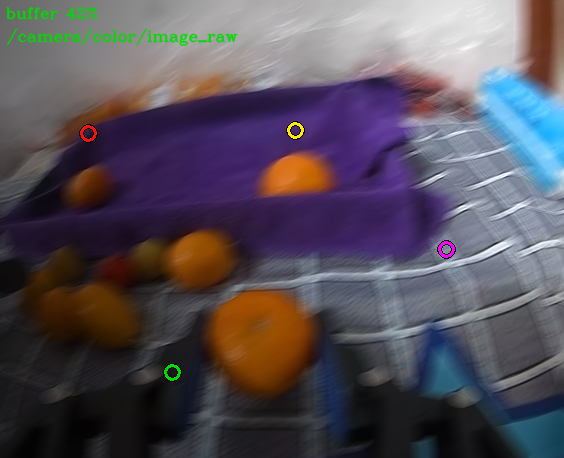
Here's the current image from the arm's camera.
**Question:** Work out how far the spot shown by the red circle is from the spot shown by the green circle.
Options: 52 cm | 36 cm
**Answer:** 36 cm

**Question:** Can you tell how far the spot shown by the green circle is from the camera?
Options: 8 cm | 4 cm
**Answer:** 8 cm

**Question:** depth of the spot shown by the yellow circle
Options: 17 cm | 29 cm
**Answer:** 29 cm

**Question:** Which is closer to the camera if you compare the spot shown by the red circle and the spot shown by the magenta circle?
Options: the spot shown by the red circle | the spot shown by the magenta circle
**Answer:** the spot shown by the magenta circle

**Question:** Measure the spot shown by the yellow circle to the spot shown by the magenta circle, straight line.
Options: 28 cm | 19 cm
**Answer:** 19 cm

